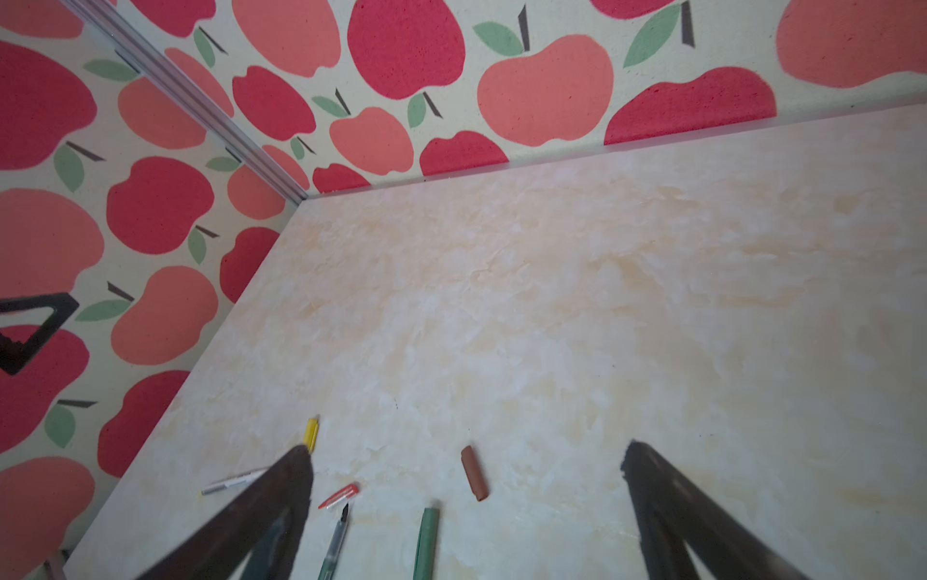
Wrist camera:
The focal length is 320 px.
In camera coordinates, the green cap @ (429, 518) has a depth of 0.30 metres.
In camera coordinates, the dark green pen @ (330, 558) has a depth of 0.32 metres.
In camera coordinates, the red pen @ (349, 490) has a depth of 0.35 metres.
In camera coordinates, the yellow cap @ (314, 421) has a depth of 0.42 metres.
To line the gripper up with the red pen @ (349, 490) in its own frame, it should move 0.13 metres to the left and 0.26 metres down.
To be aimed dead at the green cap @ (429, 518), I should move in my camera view down.
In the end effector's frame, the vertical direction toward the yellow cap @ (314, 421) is down.
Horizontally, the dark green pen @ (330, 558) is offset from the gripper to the left.
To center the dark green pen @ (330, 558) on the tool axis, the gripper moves 0.14 metres to the left and 0.29 metres down.
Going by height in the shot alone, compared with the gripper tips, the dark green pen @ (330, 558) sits lower.
